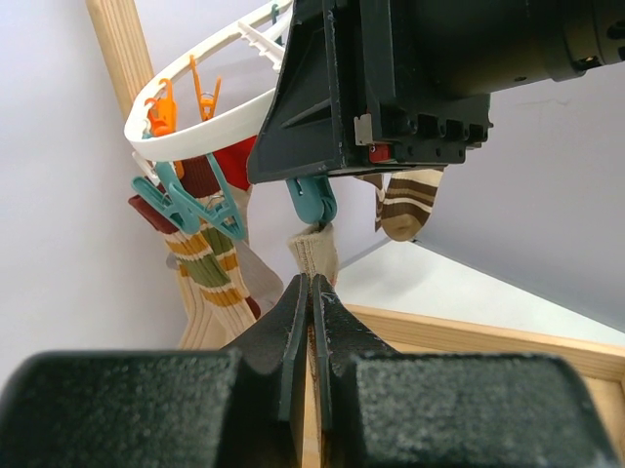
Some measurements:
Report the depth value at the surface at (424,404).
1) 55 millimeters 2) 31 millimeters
2
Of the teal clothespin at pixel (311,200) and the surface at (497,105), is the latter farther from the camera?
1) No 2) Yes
2
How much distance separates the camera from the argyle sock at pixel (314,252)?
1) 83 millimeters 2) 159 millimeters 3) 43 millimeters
2
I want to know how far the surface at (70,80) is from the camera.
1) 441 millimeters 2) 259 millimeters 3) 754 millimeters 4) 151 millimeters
1
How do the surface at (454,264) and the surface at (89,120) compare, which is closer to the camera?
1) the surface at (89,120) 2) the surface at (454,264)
1
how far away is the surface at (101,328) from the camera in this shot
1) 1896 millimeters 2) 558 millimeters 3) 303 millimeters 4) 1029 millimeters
2
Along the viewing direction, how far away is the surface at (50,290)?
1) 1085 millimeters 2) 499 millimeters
2
